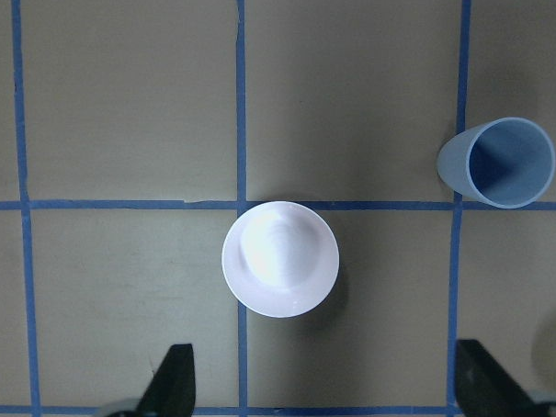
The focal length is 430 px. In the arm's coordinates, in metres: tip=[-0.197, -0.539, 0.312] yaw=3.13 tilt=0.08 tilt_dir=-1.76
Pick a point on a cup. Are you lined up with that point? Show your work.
Cup: at (499, 163)
Where the gripper would land: (298, 240)
Offset right in the image ≈ 0.209 m
Offset up in the image ≈ 0.079 m
Image right, in the arm's axes = (cos(yaw), sin(yaw)) = (cos(3.13), sin(3.13)) = (-1.000, 0.012)
Image up, in the arm's axes = (-sin(yaw), cos(yaw)) = (-0.012, -1.000)
Move = offset right × image right + offset up × image up = 0.209 × (-1.000, 0.012) + 0.079 × (-0.012, -1.000) = (-0.210, -0.076) m
New position = tip + move = (-0.197, -0.539) + (-0.210, -0.076) = (-0.407, -0.615) m
Distance to move = √((-0.210)² + (-0.076)²) = 0.223 m
Lined up (within 0.02 m)? 0.223 ≥ 0.02, so no
